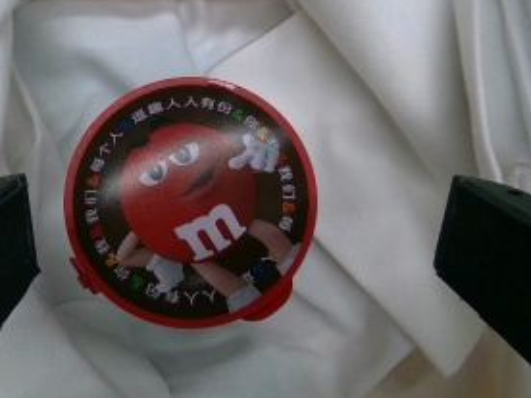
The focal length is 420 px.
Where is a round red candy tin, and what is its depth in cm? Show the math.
Location: (189, 193)
Edges: (64, 201), (316, 201)
Apparent size = 316 - 64 = 252 px
Actual size ≈ 6.3 cm
Distance = focal length * actual size / apparent size = 420 * 6.3 / 252 = 10.5 cm
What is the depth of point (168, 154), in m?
0.106
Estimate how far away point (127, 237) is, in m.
0.103
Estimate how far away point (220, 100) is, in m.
0.109
